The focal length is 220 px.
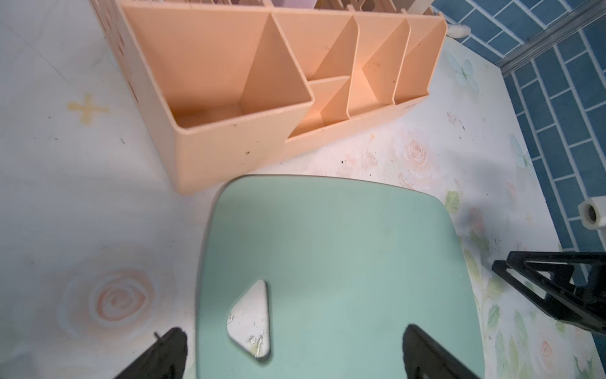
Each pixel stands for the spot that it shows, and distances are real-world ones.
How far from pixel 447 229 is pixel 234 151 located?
320mm

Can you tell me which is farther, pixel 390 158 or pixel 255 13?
pixel 390 158

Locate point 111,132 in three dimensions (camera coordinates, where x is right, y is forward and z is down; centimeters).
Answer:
(-14.7, 16.8, -4.1)

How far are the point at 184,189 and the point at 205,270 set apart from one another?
0.061 meters

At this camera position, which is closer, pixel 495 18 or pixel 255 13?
pixel 255 13

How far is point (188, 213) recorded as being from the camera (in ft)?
0.581

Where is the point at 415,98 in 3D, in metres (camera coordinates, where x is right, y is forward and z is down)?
(0.154, 0.319, -0.116)

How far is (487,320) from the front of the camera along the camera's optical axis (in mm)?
318

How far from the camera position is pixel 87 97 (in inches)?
6.58

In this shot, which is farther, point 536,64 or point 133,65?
point 536,64

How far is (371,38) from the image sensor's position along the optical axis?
23.0cm

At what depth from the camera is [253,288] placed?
184 millimetres

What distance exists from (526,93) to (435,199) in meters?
0.547

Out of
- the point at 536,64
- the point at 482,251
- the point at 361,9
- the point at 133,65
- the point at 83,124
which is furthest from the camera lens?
the point at 536,64

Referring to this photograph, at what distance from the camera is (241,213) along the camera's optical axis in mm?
196

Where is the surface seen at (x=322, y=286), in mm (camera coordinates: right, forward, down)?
(19, 213, 88)

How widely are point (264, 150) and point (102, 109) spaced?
5.08 inches

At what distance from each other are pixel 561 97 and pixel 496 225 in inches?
16.53

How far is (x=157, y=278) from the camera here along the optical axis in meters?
0.155

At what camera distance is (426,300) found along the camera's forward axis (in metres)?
0.270

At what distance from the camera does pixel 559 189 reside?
556 mm

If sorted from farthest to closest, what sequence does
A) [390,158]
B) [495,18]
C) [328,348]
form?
[495,18]
[390,158]
[328,348]

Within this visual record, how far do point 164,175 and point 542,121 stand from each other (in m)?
0.837
